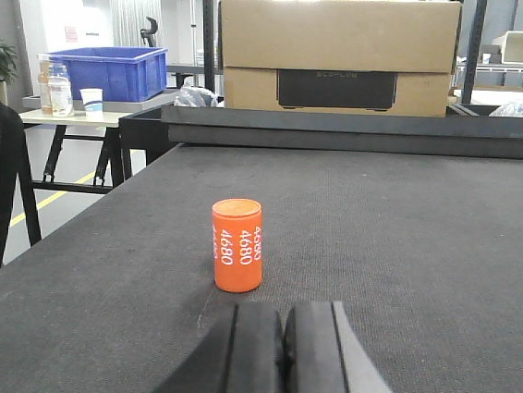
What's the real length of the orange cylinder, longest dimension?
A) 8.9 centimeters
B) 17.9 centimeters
A
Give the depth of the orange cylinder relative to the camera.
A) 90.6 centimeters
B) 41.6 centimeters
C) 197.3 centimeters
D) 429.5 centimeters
B
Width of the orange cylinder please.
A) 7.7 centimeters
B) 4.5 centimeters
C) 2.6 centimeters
B
